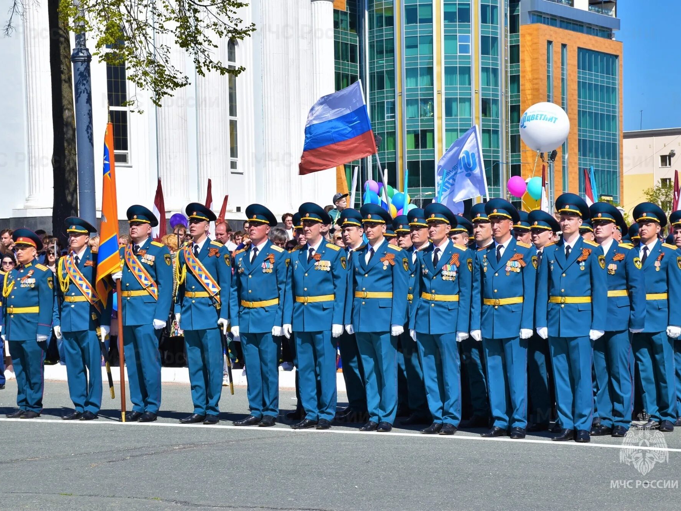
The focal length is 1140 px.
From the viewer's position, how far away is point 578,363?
982 centimetres

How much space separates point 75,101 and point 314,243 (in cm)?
658

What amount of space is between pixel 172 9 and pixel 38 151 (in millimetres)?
14344

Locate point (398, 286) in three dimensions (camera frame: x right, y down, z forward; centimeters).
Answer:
(53, 29, 1044)

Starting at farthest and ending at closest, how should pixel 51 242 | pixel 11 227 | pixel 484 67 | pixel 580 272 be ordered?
pixel 484 67 → pixel 11 227 → pixel 51 242 → pixel 580 272

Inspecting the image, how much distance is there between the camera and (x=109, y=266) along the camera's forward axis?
11.2 metres

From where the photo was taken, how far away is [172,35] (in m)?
34.3

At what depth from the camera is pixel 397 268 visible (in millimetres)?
10495

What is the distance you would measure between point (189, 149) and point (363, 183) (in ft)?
109

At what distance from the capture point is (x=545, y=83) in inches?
2963

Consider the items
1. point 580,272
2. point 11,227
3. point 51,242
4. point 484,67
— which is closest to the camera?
point 580,272

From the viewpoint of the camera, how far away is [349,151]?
15548mm

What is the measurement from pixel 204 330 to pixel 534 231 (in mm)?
3271

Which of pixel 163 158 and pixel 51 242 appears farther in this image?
pixel 163 158

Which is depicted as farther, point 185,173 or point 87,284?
point 185,173

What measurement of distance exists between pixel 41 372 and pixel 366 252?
360cm

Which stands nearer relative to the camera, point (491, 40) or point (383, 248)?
point (383, 248)

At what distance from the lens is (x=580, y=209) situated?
1003 centimetres

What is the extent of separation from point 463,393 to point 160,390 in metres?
2.97

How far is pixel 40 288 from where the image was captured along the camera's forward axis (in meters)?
11.4

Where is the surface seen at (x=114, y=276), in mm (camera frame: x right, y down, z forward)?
(-2206, 201, 11082)

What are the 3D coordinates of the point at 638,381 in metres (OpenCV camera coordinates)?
(2.84, 1.20, 10.85)

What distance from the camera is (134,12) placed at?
66.3 feet
